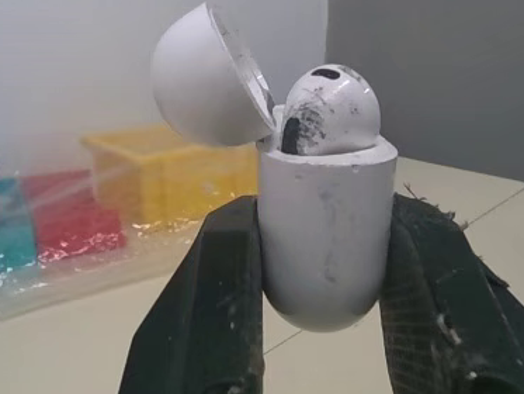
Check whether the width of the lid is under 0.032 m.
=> Yes.
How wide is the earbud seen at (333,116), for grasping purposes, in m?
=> 0.014 m.
